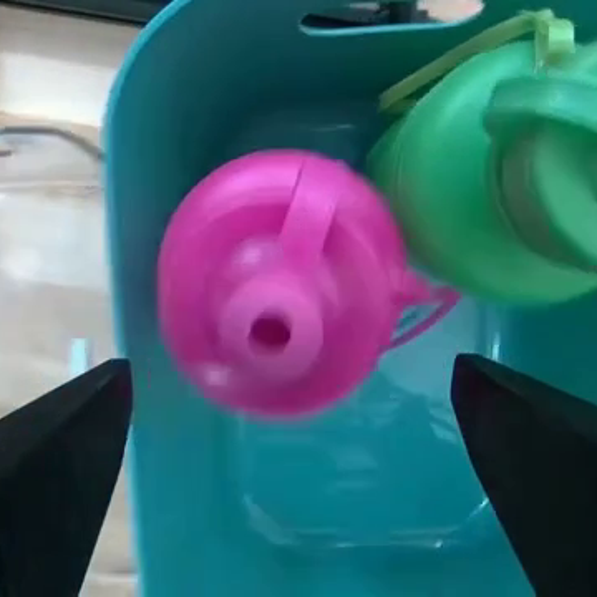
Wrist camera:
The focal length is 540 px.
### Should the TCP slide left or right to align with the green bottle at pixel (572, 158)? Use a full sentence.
Horizontally, the green bottle at pixel (572, 158) is offset from the gripper to the right.

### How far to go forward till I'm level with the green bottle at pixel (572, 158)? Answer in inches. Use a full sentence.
The forward offset of the green bottle at pixel (572, 158) from the gripper's fingertips along the gripper's axis is 0.4 in.

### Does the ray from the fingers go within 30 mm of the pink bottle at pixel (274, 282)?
Yes

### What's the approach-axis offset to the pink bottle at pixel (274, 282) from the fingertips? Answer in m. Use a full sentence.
The approach-axis offset between the TCP and the pink bottle at pixel (274, 282) is 0.012 m.

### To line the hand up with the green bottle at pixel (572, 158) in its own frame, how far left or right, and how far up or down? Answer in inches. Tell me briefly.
Move 2.0 in to the right and 1.7 in up.

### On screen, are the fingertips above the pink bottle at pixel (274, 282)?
No.

